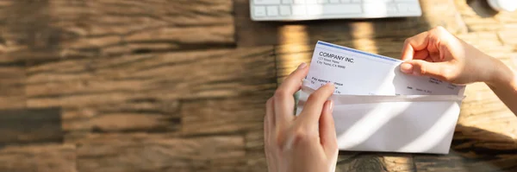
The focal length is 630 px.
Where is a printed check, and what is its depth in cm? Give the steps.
Location: (369, 74)
Opposite edges: (310, 64), (462, 92)
Size in pixels = √((462 − 310)² + (92 − 64)²) = 155 px
Real size ≈ 21.0 cm
Depth = focal length × real size / size in pixels = 630 × 21.0 / 155 = 85.4 cm
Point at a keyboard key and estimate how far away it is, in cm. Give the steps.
Location: (334, 9)
Opposite edges: (307, 9), (360, 9)
Size in pixels = 360 − 307 = 53 px
Real size ≈ 8.2 cm
Depth = focal length × real size / size in pixels = 630 × 8.2 / 53 = 97.5 cm
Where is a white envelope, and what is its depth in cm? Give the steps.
Location: (393, 121)
Opposite edges: (296, 114), (455, 124)
Size in pixels = √((455 − 296)² + (124 − 114)²) = 159 px
Real size ≈ 22.8 cm
Depth = focal length × real size / size in pixels = 630 × 22.8 / 159 = 90.3 cm
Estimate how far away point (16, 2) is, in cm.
99.5
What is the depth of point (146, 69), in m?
0.97
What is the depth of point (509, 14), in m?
1.00
